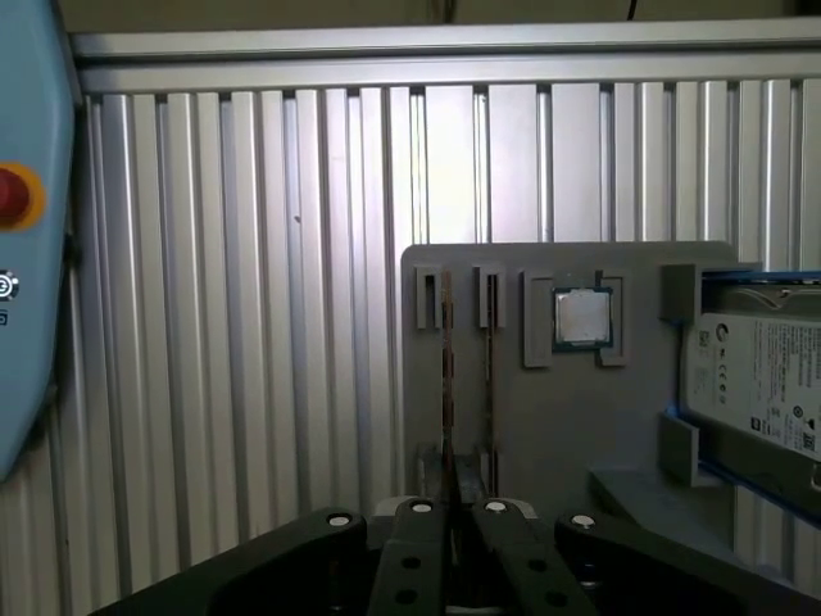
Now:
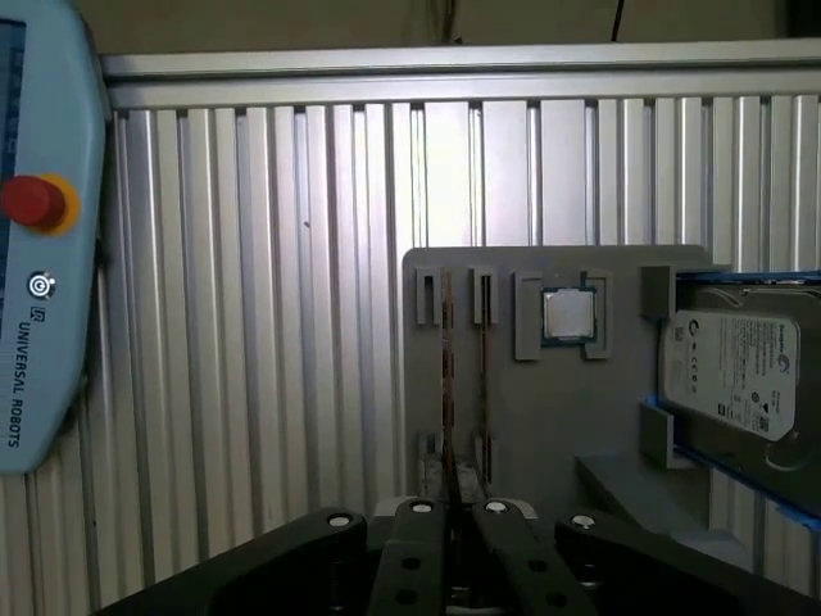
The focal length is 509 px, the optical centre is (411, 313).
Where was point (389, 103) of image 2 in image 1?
[386, 87]
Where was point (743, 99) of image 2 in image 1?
[772, 83]
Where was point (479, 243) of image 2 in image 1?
[484, 239]
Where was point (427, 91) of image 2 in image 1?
[428, 74]
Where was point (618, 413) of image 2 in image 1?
[636, 425]
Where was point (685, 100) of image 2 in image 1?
[709, 84]
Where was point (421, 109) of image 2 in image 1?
[421, 94]
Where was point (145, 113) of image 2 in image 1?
[121, 98]
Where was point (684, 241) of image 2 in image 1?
[707, 238]
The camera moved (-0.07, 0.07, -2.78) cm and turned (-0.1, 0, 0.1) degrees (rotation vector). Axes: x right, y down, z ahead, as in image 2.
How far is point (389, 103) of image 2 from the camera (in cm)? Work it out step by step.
In image 1: (386, 87)
Lens distortion: small
Without the rotation = (386, 87) rotated by (0.1, 0, -0.1) degrees = (386, 86)
Parallax in y = 86 - 103 = -17 px
Pixels from centre = 86 - 313 = -227 px
Depth = (focal length * move down - pixels from centre * move ahead) / parallax = (509 * 0.07 - (-227) * (-2.78)) / (-17) = (35.63 - 631.06) / (-17) = -595.43 / (-17) = 35.0 cm
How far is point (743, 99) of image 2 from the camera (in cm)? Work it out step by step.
In image 1: (772, 83)
Lens distortion: small
Without the rotation = (772, 83) rotated by (0.1, 0, -0.1) degrees = (772, 81)
Parallax in x = 772 - 743 = 29 px
Pixels from centre = 772 - 411 = 361 px
Depth = (focal length * move right - pixels from centre * move ahead) / parallax = (509 * (-0.07) - 361 * (-2.78)) / 29 = (-35.63 - (-1003.58)) / 29 = 967.95 / 29 = 33.4 cm
